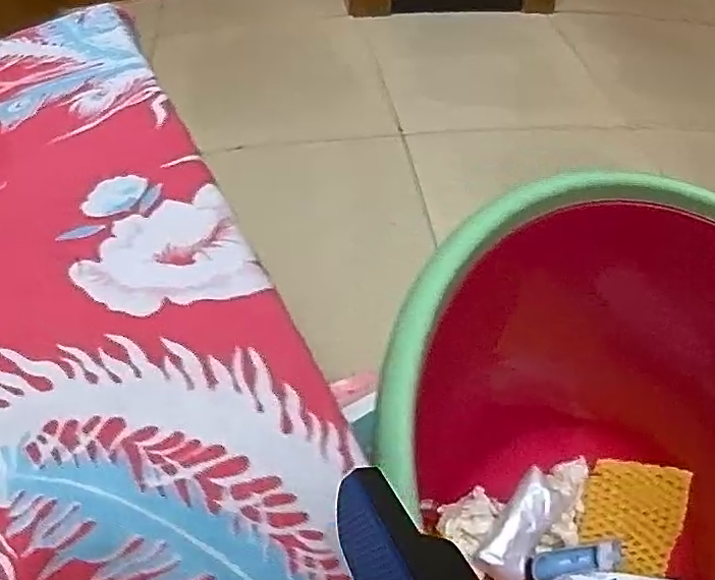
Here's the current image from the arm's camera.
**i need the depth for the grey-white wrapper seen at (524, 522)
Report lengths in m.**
It's about 0.360 meters away.

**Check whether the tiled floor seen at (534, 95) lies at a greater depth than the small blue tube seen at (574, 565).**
yes

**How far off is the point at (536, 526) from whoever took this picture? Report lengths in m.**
Approximately 0.364 meters.

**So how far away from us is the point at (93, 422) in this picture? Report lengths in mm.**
The point at (93, 422) sits about 167 millimeters away.

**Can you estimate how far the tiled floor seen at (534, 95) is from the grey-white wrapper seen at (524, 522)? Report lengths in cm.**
Close to 106.0 centimeters.

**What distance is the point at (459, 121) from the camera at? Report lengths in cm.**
That's 117.2 centimeters.

